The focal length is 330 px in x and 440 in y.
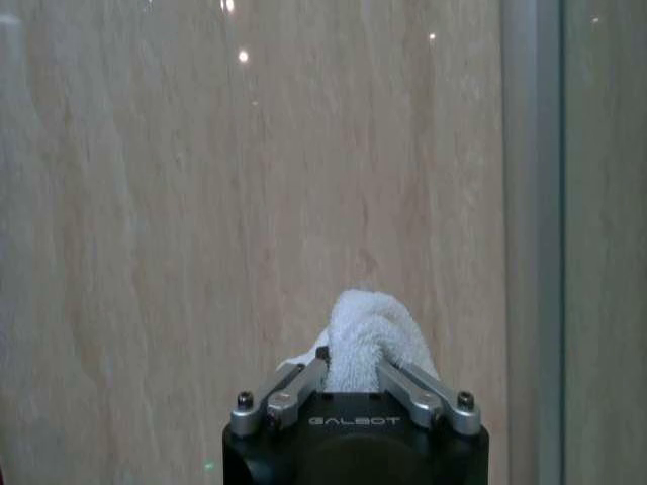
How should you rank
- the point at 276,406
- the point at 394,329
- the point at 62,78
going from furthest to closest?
the point at 62,78 > the point at 394,329 > the point at 276,406

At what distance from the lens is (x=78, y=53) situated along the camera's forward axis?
0.912ft

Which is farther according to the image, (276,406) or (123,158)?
(123,158)

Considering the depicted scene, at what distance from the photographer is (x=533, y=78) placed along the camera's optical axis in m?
0.289

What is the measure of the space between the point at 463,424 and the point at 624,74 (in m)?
0.319

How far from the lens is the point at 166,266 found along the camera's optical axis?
30.0 centimetres

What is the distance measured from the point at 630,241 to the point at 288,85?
1.163 ft

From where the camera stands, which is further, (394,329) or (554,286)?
(554,286)

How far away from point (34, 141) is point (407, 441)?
1.129ft

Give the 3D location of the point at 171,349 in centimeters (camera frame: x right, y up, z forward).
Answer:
(-14.6, -7.0, 30.7)

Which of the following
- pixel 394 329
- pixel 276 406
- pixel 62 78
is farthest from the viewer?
pixel 62 78

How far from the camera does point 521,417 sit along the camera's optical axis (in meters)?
0.329

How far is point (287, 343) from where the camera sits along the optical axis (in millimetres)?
317

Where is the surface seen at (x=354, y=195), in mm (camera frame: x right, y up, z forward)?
(25, 38, 312)

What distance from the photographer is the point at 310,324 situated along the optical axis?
0.318 metres

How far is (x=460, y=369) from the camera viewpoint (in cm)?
33.7

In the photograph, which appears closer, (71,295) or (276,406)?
(276,406)

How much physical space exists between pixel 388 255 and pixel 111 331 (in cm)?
26.3

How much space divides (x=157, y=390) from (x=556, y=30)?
1.398ft

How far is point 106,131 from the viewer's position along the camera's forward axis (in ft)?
0.936

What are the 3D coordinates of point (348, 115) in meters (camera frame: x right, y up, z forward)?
(0.019, 0.092, 0.305)

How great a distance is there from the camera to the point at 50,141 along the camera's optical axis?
282mm

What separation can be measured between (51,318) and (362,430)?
0.311m
